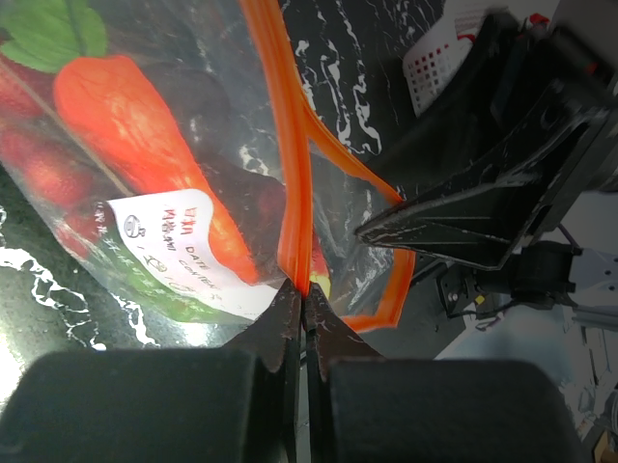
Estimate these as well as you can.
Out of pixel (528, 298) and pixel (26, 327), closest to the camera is pixel (26, 327).
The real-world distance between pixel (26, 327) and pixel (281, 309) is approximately 27.3 cm.
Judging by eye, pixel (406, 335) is 51.2 cm from the camera.
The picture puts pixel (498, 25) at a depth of 17.7 cm.
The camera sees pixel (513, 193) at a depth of 17.9 cm.
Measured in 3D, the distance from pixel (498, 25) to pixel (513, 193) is 8.0 cm.
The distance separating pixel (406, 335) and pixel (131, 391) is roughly 51.4 cm.
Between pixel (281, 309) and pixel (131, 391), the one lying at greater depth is pixel (281, 309).
